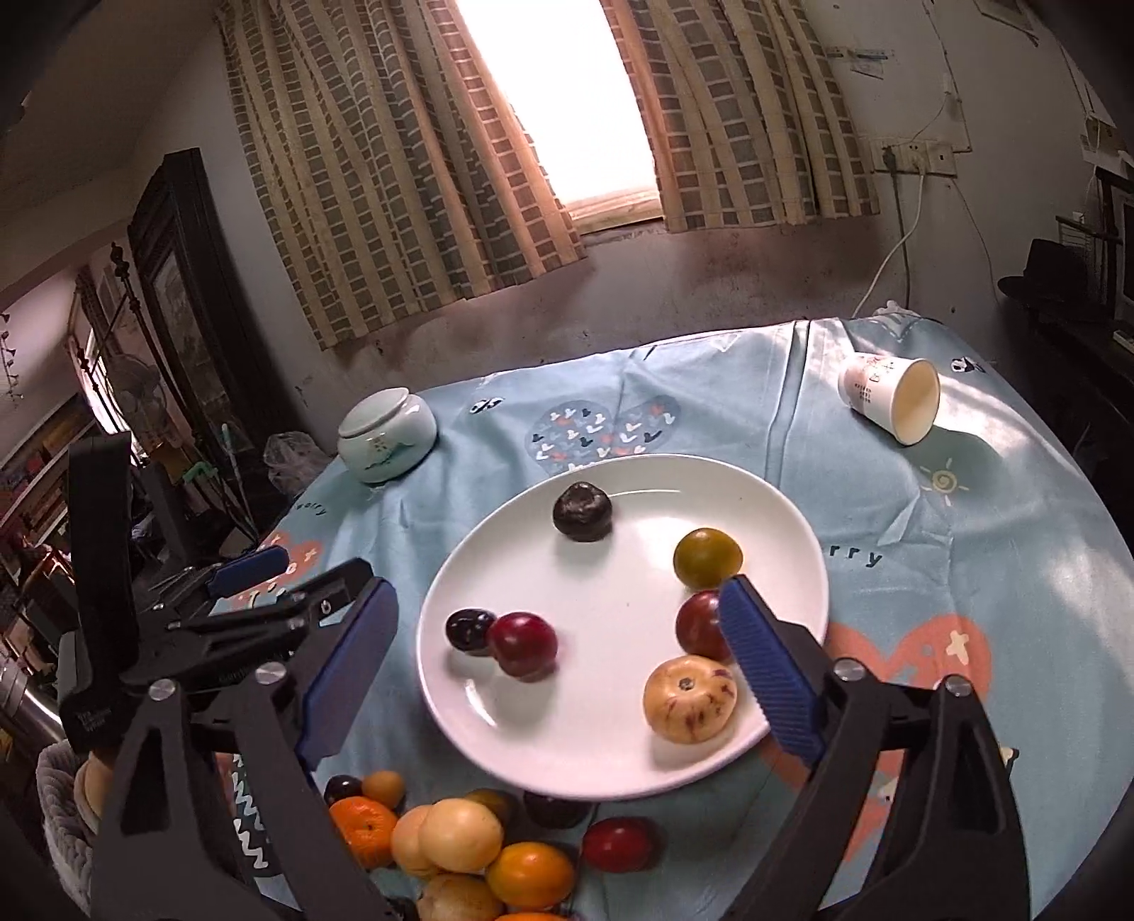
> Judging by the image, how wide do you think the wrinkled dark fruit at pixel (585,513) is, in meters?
~0.047 meters.
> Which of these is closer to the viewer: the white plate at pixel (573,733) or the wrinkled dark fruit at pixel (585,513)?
The white plate.
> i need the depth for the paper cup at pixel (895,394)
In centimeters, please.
~25.8 centimeters.
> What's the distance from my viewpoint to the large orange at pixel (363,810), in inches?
~6.3 inches.
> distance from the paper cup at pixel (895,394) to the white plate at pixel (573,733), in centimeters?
~32.2 centimeters.
